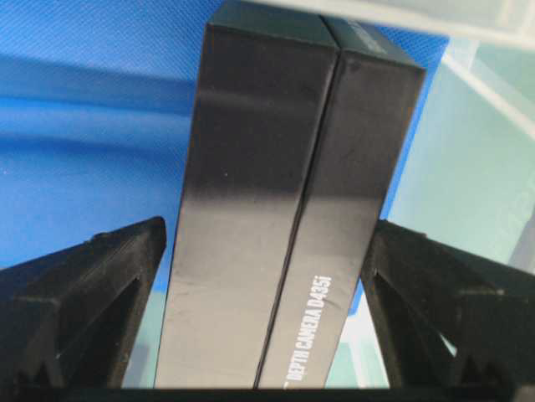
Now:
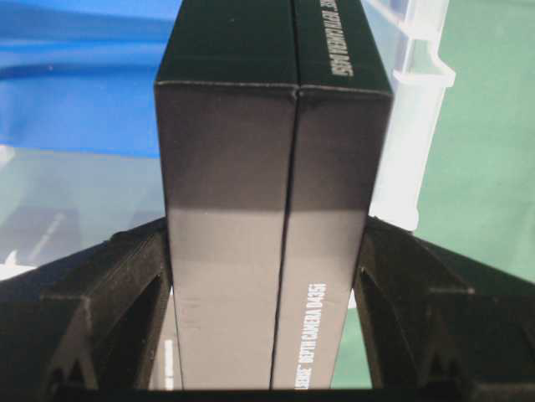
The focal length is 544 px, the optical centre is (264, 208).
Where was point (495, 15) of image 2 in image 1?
out of view
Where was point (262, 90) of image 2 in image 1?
moved
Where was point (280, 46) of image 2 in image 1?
moved
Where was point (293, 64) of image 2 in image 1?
moved
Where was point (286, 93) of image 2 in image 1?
moved
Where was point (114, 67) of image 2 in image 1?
[33, 143]
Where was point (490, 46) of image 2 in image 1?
out of view
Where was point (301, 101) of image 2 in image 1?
moved
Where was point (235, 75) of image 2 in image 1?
moved
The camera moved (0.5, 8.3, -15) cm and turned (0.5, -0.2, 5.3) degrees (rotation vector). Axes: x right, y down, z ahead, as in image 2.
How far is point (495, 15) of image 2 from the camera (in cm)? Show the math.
Same point in image 1: out of view, so can't triangulate
Depth by eye ≈ 38.8 cm
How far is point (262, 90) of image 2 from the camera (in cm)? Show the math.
Same point in image 1: it moved, so can't triangulate
Depth by eye ≈ 10.2 cm
